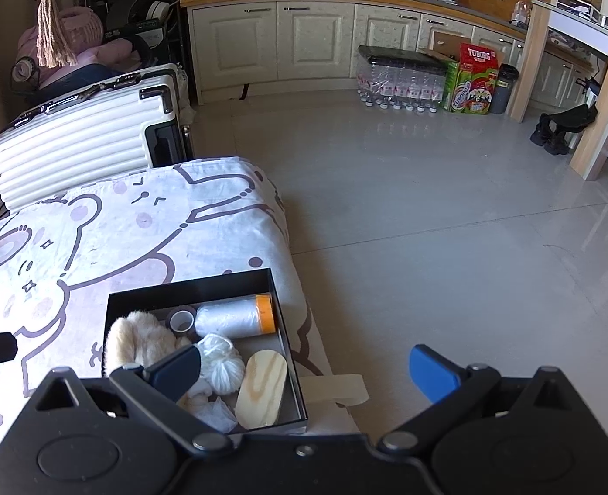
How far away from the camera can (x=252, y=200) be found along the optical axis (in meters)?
0.564

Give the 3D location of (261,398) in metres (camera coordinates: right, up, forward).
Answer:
(-0.044, -0.152, 0.303)

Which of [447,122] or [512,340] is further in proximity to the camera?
[447,122]

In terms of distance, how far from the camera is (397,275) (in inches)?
26.69

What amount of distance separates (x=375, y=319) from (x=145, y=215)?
469 millimetres

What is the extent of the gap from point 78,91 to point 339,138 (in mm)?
844

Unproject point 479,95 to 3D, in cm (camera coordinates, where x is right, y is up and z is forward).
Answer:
(88.3, 78.2, 134.2)

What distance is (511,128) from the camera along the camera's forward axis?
4.469 ft

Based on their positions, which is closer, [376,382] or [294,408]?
[294,408]

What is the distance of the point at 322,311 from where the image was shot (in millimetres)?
615

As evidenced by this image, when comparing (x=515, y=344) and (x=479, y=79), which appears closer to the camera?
(x=515, y=344)

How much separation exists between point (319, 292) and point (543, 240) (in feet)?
2.309

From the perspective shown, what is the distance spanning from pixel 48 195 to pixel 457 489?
0.831 meters

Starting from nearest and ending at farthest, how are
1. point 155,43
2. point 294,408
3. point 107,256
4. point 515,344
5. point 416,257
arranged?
point 294,408 → point 107,256 → point 515,344 → point 416,257 → point 155,43

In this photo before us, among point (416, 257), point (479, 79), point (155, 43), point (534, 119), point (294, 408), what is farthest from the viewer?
point (534, 119)

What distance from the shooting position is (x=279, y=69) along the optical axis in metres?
1.330

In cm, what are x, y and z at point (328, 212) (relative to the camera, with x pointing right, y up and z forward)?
(6.2, 8.9, 81.8)

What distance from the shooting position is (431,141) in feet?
3.724

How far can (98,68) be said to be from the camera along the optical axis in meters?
0.614

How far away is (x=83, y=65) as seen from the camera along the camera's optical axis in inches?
23.36

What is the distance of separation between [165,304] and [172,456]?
348 mm

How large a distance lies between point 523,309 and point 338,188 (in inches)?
22.71

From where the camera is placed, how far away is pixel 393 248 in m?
0.733
